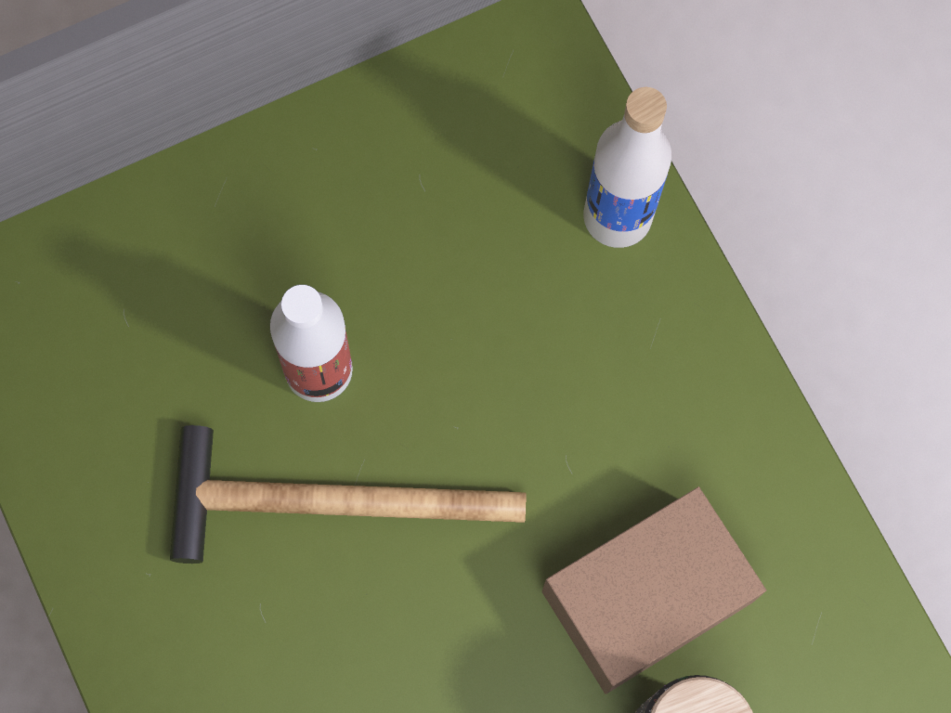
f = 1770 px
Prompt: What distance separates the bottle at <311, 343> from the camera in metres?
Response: 1.36 meters.

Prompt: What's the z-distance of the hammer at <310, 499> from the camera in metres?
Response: 1.44 meters.

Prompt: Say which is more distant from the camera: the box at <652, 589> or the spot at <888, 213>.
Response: The spot at <888, 213>.

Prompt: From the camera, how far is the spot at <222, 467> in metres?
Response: 1.47 meters.

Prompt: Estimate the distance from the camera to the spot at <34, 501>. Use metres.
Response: 1.46 meters.

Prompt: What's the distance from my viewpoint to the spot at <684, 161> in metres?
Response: 2.21 meters.

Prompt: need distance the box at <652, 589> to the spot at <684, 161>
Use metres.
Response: 0.94 meters.

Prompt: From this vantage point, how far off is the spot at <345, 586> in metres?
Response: 1.45 meters.

